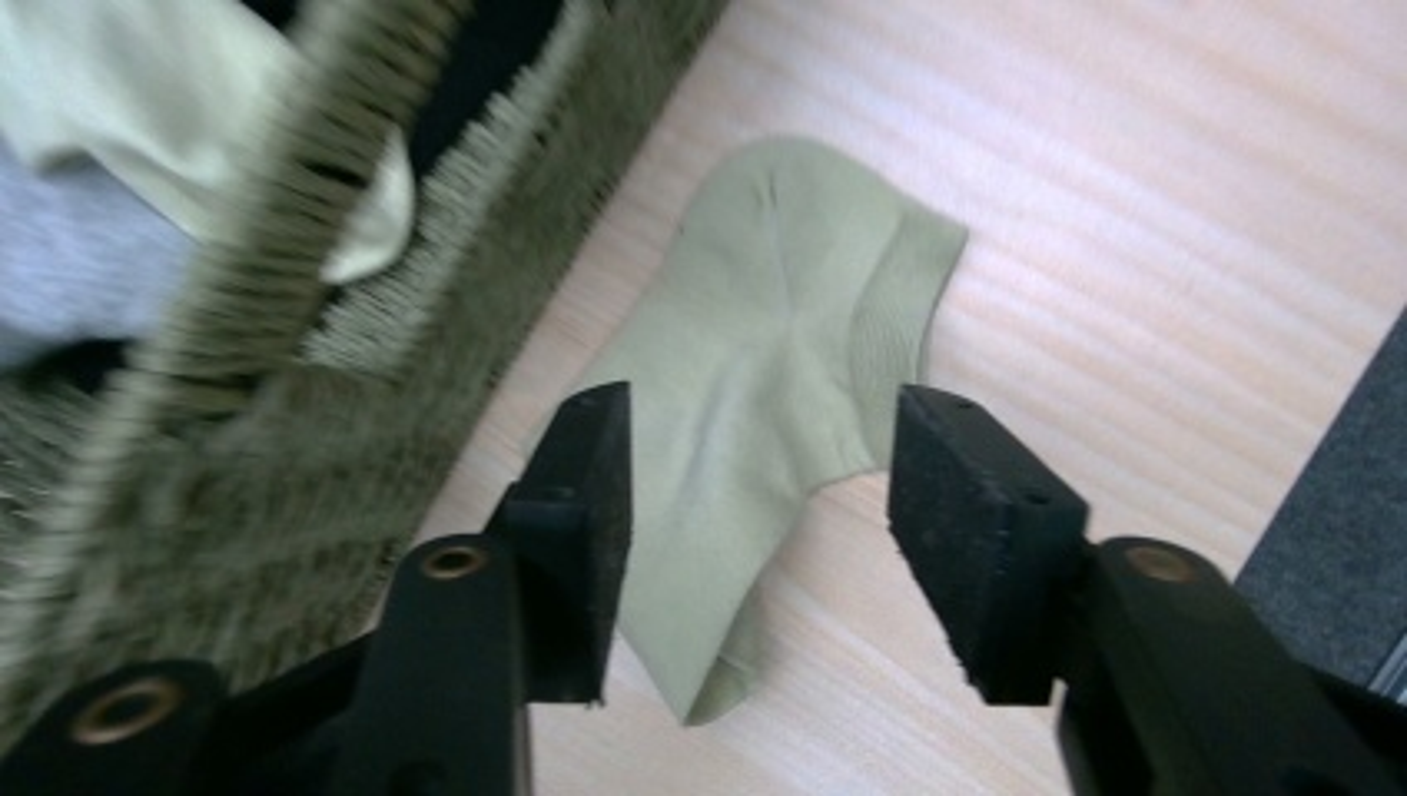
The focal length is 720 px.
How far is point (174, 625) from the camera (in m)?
0.117
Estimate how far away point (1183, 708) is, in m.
0.052
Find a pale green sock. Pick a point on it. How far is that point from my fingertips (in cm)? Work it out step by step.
Where the fingertips would meet: pixel (758, 452), depth ≈ 11.2 cm
Pale green sock: pixel (771, 379), depth ≈ 19.9 cm
Ahead = object depth − fingertip depth = 19.9 − 11.2 = 8.7 cm
Right of the fingertips ≈ 1.1 cm
Down from the fingertips ≈ -1.4 cm
Straight-line distance = √(ahead² + right² + down²) = √(8.7² + 1.1² + (-1.4)²) = 8.9 cm
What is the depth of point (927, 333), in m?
0.194
